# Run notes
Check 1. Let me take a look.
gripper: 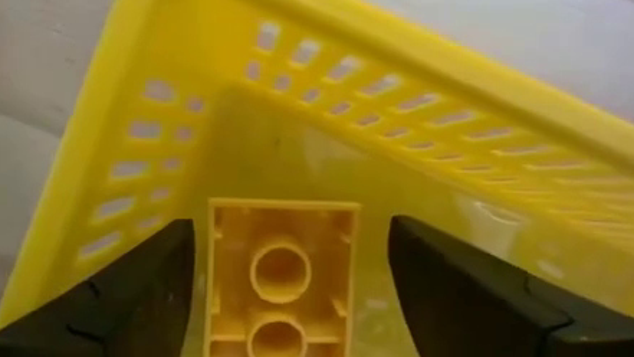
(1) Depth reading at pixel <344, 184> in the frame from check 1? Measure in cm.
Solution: Approx. 12.5 cm.
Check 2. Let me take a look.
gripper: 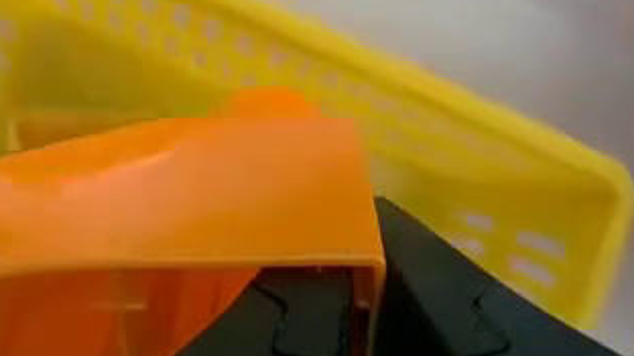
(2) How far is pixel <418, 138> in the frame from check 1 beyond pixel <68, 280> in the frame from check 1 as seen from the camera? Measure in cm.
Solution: Approx. 3.4 cm.
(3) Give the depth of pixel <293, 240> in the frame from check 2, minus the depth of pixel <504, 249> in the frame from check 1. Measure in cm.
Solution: -4.8 cm.
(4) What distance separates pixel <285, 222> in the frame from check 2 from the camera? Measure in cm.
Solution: Approx. 8.8 cm.
